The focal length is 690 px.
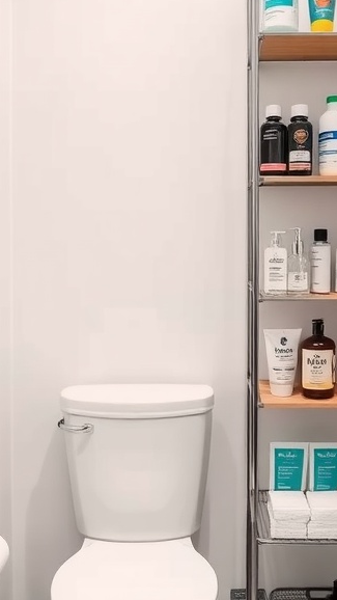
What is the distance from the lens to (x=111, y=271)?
6.58 ft

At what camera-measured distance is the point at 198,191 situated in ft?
6.48

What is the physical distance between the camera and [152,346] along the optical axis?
2008 millimetres

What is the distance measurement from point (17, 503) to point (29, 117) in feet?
3.70

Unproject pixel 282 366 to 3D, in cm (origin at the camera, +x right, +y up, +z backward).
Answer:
(29, -17, -178)

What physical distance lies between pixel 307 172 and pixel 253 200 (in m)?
0.17

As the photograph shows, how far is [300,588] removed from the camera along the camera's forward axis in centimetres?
201

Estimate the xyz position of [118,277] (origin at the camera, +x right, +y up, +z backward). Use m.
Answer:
(-0.14, 0.07, -2.01)

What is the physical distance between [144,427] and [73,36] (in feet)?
3.66

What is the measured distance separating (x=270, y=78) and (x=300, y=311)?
2.21ft

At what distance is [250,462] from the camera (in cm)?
190

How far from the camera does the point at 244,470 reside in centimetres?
202

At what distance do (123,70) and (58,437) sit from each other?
3.55ft

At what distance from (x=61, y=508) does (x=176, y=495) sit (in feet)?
1.38

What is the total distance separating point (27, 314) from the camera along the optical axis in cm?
203

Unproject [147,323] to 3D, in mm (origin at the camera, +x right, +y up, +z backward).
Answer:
(-60, -67, -2005)

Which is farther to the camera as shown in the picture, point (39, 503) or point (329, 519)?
point (39, 503)

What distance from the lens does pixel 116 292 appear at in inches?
79.1

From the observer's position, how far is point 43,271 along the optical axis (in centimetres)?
201
